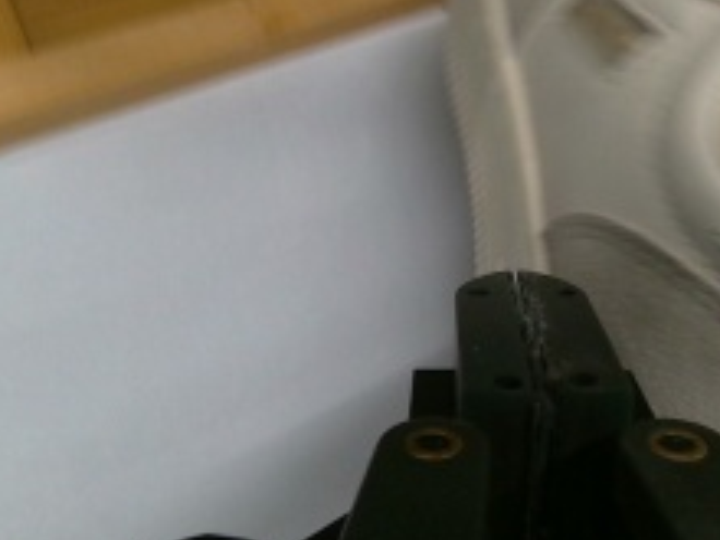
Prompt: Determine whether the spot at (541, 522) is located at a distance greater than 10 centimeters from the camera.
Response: no

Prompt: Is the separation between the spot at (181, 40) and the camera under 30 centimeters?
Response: yes

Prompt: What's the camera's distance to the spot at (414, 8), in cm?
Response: roughly 21.8 centimeters

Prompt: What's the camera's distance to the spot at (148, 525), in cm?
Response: roughly 14.0 centimeters

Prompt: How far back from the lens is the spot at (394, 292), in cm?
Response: roughly 16.6 centimeters

